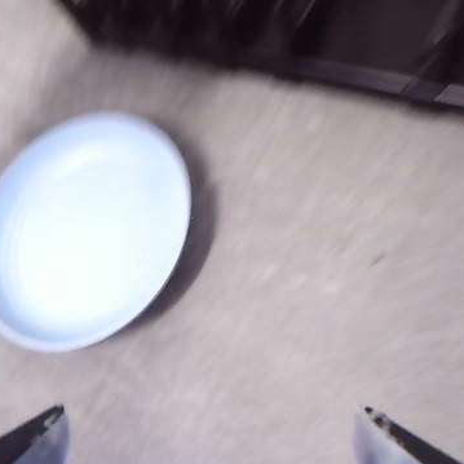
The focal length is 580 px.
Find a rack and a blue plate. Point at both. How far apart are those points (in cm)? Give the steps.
Rack: pixel (340, 38), depth ≈ 44.5 cm
Blue plate: pixel (83, 232), depth ≈ 48.6 cm
Difference across the image ≈ 25.0 cm
Depth difference = 48.6 - 44.5 = 4.1 cm
Straight-line distance = √(difference across the image² + depth difference²) = √(25.0² + 4.1²) = 25.3 cm
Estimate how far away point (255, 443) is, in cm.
38.4
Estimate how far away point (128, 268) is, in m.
0.460
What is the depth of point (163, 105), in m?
0.498
